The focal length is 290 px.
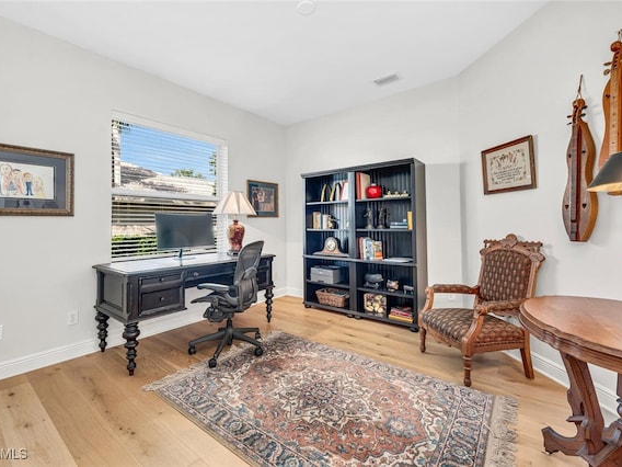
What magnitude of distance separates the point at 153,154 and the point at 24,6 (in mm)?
1379

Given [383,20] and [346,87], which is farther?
[346,87]

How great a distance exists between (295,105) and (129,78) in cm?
196

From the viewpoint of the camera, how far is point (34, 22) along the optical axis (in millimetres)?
2209

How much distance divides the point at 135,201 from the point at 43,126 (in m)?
0.92

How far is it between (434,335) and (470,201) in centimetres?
151

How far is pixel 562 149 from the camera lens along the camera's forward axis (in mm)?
2122

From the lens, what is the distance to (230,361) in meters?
2.39

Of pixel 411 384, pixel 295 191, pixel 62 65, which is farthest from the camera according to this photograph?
pixel 295 191

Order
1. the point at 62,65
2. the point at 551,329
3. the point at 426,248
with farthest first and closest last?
the point at 426,248
the point at 62,65
the point at 551,329

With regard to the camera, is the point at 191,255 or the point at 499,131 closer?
the point at 499,131

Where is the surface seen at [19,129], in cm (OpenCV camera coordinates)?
(-232, -82, 220)

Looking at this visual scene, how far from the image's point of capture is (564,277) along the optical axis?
6.91 feet

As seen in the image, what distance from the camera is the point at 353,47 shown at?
8.79 ft

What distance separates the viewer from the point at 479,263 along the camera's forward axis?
9.59ft

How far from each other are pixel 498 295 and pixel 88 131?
3899 millimetres

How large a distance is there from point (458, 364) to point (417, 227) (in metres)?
1.37

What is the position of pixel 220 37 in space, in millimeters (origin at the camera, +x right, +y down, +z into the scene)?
(-795, -1715, 2478)

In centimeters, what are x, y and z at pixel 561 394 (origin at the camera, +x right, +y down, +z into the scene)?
(166, 106, 194)

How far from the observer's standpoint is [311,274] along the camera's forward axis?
3.92 meters

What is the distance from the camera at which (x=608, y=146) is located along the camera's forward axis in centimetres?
176

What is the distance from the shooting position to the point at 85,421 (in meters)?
1.64

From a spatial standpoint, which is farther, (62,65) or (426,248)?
(426,248)
